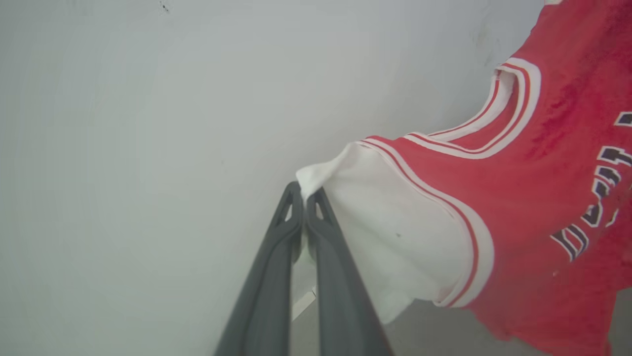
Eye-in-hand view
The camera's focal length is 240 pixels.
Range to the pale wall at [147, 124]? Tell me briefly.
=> The camera sees the pale wall at [147, 124] at a depth of 30.7 centimetres.
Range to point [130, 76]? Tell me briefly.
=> The camera sees point [130, 76] at a depth of 28.2 centimetres.
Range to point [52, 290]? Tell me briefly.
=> The camera sees point [52, 290] at a depth of 32.0 centimetres.
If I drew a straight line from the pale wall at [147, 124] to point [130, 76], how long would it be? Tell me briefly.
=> The vector from the pale wall at [147, 124] to point [130, 76] has a length of 5.9 centimetres.
